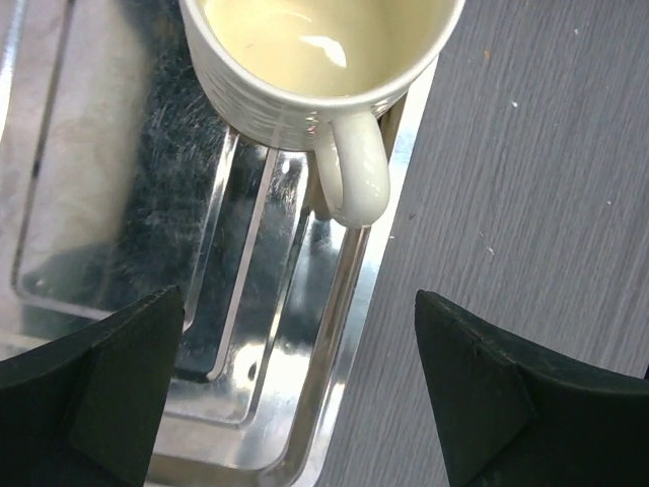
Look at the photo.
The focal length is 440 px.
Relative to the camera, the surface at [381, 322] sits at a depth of 9.3 inches.
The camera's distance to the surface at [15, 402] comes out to 2.4 inches.
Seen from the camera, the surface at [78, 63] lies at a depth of 7.9 inches.
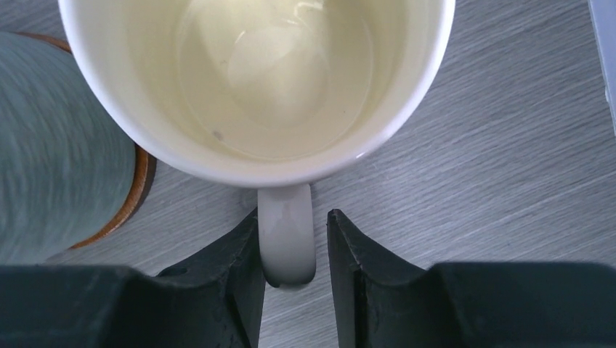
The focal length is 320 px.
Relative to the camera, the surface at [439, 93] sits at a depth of 6.7 inches.
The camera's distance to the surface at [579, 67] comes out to 6.7 inches.
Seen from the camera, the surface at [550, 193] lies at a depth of 7.2 inches.
